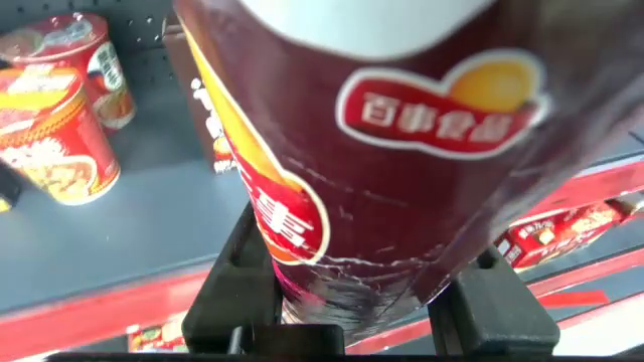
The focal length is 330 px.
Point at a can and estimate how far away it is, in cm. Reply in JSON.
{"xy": [54, 146], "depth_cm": 27.4}
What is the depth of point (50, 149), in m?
0.27
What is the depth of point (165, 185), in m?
0.35
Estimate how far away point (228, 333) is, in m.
0.07
